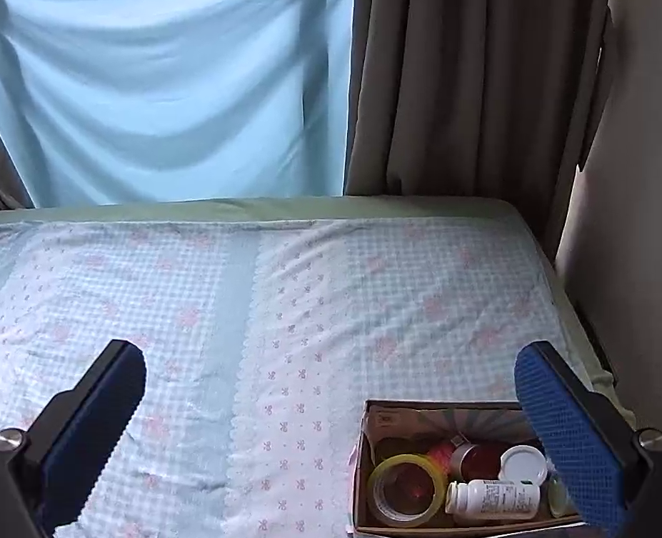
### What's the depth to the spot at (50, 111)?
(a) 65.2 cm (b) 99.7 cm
b

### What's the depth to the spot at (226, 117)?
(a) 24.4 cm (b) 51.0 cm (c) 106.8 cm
c

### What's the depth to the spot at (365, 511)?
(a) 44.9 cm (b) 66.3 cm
a

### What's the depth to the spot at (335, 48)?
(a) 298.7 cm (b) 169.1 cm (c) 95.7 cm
c

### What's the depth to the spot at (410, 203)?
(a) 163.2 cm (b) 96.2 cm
b

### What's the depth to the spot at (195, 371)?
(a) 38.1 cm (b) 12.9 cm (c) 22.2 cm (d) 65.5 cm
d

